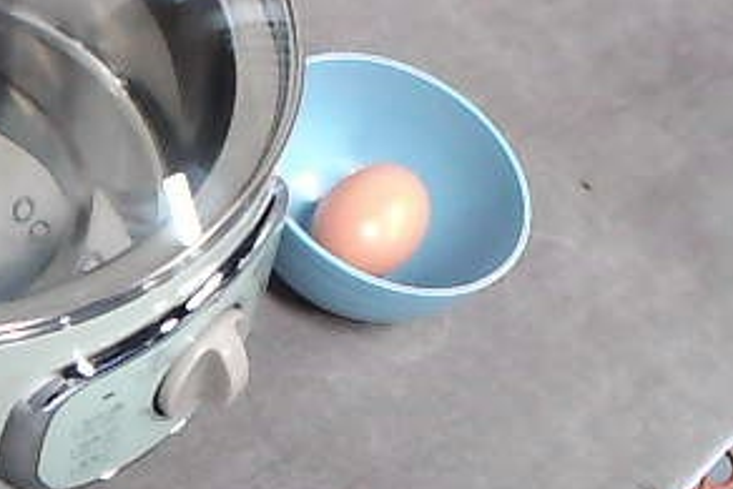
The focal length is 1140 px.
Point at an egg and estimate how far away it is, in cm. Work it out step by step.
Location: (370, 214)
Edge pixels: (340, 182), (413, 255)
Apparent span = √((413 - 340)² + (255 - 182)²) = 103 px
Actual span ≈ 4.3 cm
Distance from the camera = focal length · actual span / apparent span = 1140 · 4.3 / 103 = 47.6 cm
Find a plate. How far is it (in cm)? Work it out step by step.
Location: (480, 257)
Edge pixels: (397, 321), (415, 68)
Apparent span = √((415 - 397)² + (321 - 68)²) = 254 px
Actual span ≈ 10.7 cm
Distance from the camera = focal length · actual span / apparent span = 1140 · 10.7 / 254 = 48.0 cm
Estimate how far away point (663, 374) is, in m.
0.491
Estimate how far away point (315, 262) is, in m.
0.426
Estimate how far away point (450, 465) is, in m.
0.442
